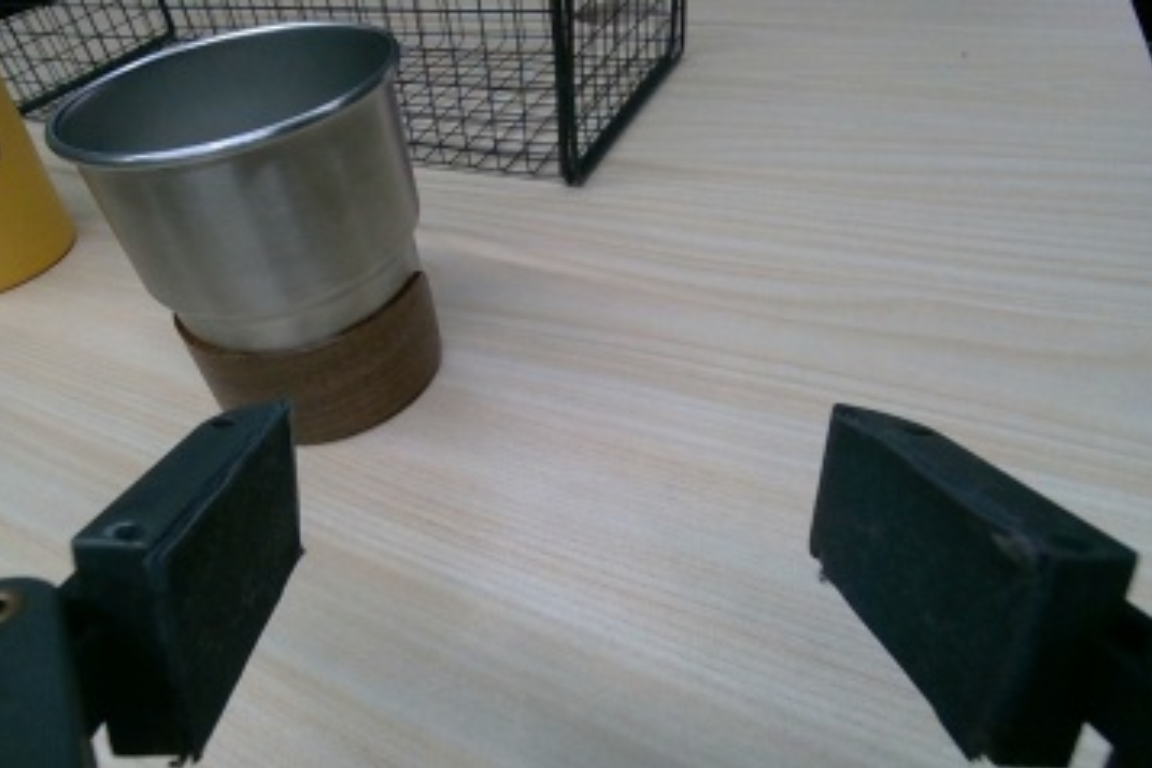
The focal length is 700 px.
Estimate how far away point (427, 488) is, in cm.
16.9
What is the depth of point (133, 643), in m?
0.063
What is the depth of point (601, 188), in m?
0.265
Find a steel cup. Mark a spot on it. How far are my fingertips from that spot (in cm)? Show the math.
Where the fingertips would meet: at (542, 428), depth ≈ 11.2 cm
Steel cup: at (253, 195), depth ≈ 13.8 cm
Ahead = object depth − fingertip depth = 13.8 − 11.2 = 2.6 cm
Right of the fingertips ≈ -5.5 cm
Down from the fingertips ≈ -4.4 cm
Distance = √(ahead² + right² + down²) = √(2.6² + (-5.5)² + (-4.4)²) = 7.5 cm
